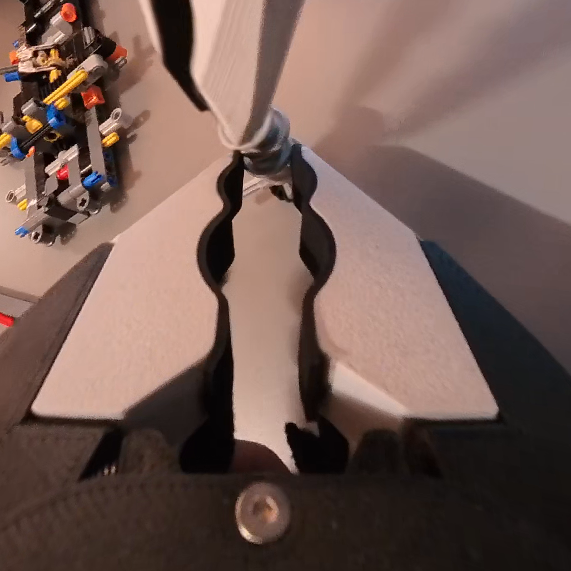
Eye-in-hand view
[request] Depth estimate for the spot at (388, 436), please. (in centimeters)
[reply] 6.5
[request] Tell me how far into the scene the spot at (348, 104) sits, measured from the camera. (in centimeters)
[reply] 16.7
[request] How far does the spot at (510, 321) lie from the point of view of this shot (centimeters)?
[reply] 8.1
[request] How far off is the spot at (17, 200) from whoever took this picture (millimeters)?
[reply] 232
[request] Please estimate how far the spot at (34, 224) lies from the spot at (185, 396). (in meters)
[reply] 0.177
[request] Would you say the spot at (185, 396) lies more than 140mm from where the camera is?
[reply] No
